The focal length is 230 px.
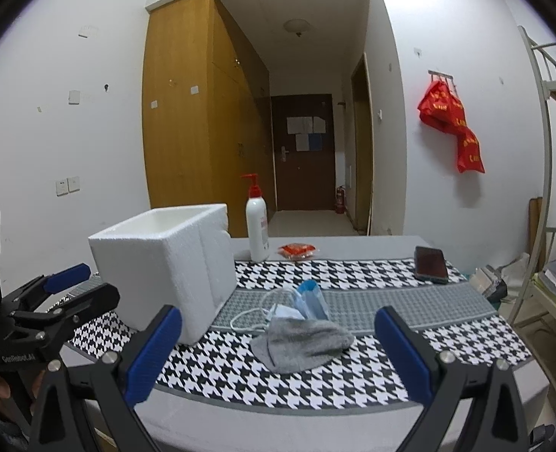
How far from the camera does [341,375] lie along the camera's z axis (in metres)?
0.226

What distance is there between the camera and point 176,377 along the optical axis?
0.225 m

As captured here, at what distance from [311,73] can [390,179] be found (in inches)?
115.63

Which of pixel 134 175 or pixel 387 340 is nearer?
pixel 387 340

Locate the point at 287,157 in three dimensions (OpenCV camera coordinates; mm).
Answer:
(157, -1179, 3899)

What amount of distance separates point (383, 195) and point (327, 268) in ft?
5.060

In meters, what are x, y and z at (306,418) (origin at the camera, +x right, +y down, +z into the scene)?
(0.029, 0.192, 0.173)

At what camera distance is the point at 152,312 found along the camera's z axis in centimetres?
27.3

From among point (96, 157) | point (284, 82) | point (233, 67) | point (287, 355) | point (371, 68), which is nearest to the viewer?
point (287, 355)

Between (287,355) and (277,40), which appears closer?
(287,355)

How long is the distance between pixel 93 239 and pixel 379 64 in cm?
204.7

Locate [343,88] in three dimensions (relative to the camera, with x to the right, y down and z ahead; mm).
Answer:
(1033, -2208, 3149)

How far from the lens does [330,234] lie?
9.547 feet

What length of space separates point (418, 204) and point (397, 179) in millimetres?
248

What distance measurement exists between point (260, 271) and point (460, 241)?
155.9 centimetres

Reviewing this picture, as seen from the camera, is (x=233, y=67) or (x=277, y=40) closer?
(x=233, y=67)

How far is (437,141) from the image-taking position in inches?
45.04

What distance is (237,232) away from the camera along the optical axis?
2.097 m

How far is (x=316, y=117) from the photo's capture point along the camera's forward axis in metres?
3.618

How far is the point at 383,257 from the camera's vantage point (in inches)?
20.30

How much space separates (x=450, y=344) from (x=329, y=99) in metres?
4.051

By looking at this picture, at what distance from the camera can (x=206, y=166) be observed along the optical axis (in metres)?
1.534

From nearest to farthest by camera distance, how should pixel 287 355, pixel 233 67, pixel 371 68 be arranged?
pixel 287 355
pixel 371 68
pixel 233 67
